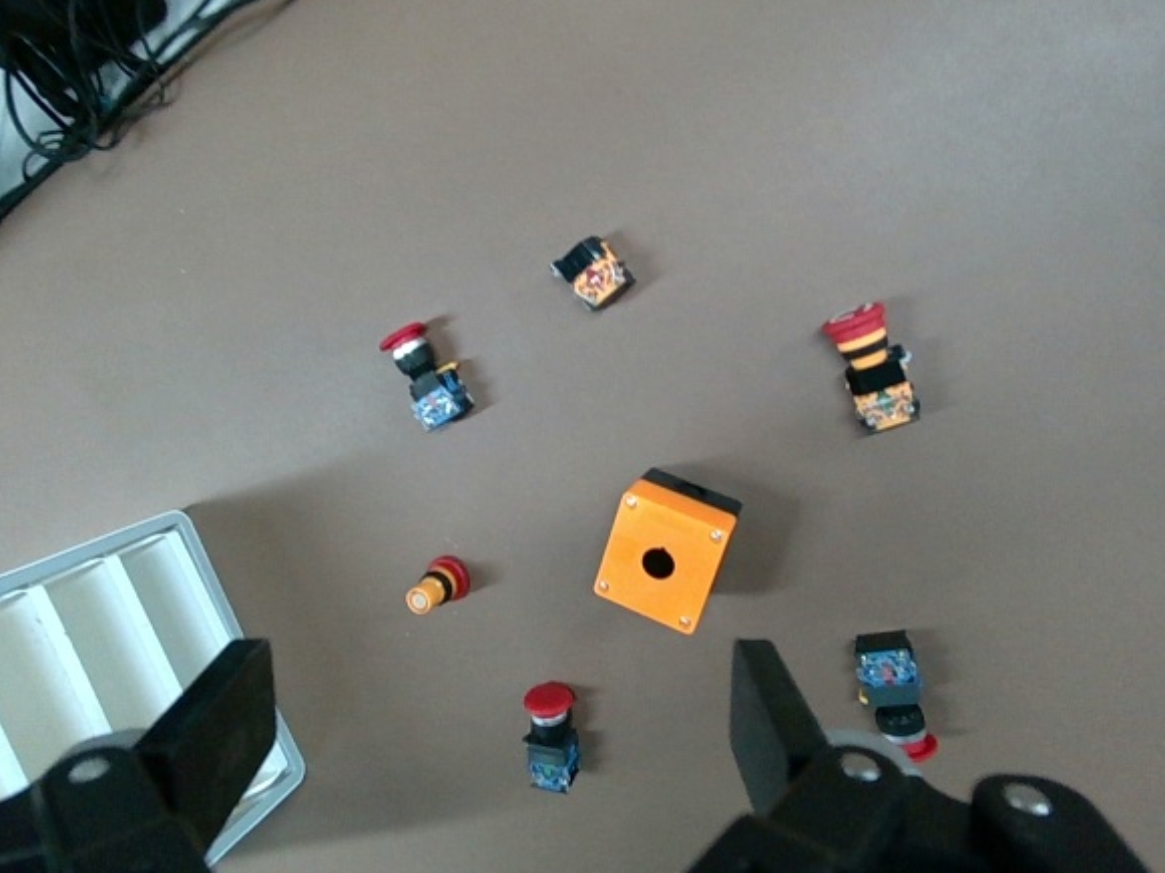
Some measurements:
From this vantage point, how far off is the red-capped push-button at (551, 733)? Answer in mm.
That's 603 mm.

Do you know how wide the red-capped push-button at (551, 733) is? Answer in mm.
41 mm, roughly.

Whats the length of the red-capped push-button at (551, 733)
Answer in mm.
About 83 mm.

